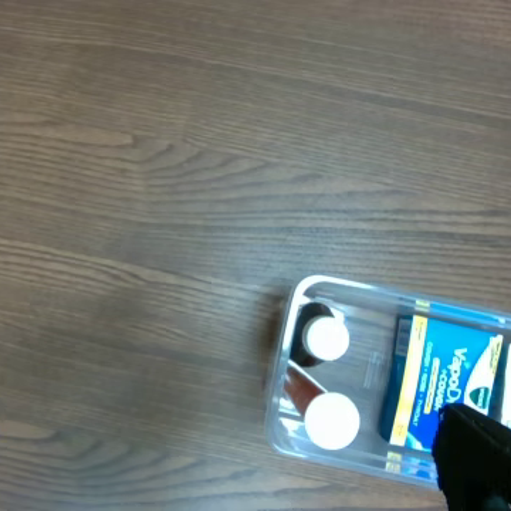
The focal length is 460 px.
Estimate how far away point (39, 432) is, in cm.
41.2
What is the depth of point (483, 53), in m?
0.47
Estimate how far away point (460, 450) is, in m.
0.09
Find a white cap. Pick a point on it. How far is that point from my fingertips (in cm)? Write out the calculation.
Where the fingertips would meet: pixel (209, 419), depth ≈ 9.5 cm
White cap: pixel (332, 416), depth ≈ 28.6 cm
Ahead = object depth - fingertip depth = 28.6 - 9.5 = 19.1 cm
Right of the fingertips ≈ 7.5 cm
Down from the fingertips ≈ 6.6 cm
Distance = sqrt(ahead^2 + right^2 + down^2) = sqrt(19.1^2 + 7.5^2 + 6.6^2) = 21.6 cm
